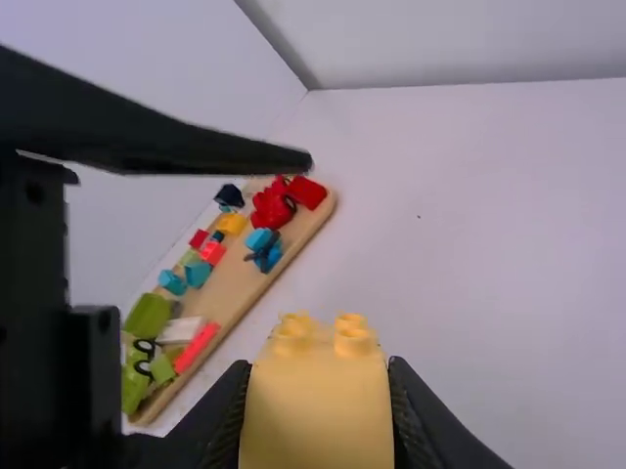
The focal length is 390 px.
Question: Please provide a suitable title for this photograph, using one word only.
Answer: Grasping

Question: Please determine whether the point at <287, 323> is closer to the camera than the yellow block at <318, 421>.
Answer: No.

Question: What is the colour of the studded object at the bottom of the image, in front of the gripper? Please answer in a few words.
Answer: Yellow, with an orange tint.

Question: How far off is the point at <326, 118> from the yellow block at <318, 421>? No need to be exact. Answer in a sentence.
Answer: It's about 64 cm.

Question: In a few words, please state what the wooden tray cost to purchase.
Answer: The photograph cannot show its price.

